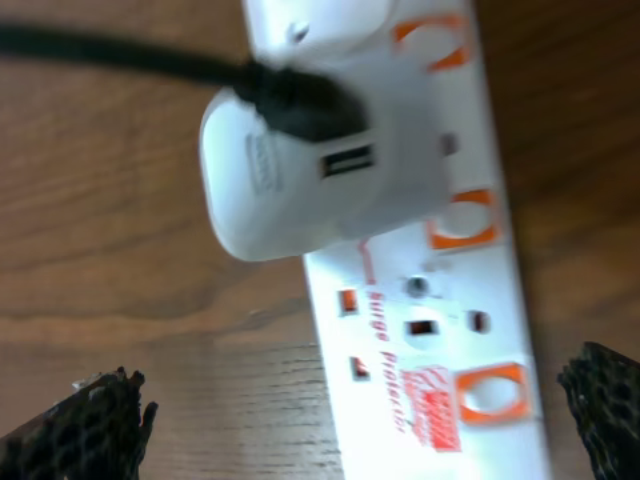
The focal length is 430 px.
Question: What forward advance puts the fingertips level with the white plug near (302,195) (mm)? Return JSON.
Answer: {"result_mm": 31}

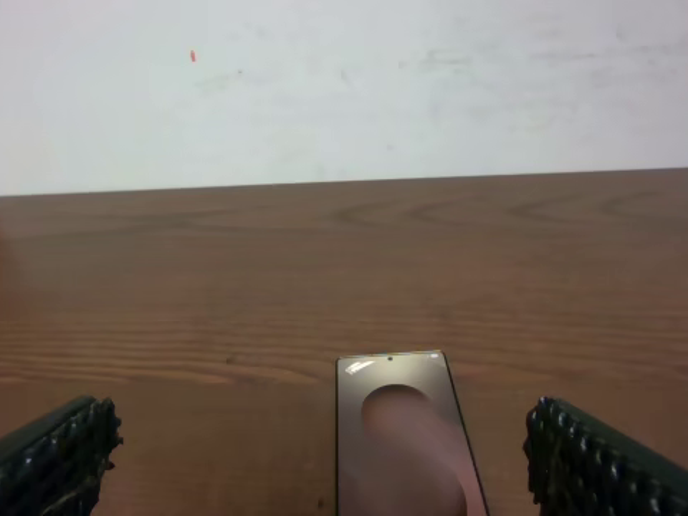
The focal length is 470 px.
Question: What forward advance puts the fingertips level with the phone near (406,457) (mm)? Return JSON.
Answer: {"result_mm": 119}

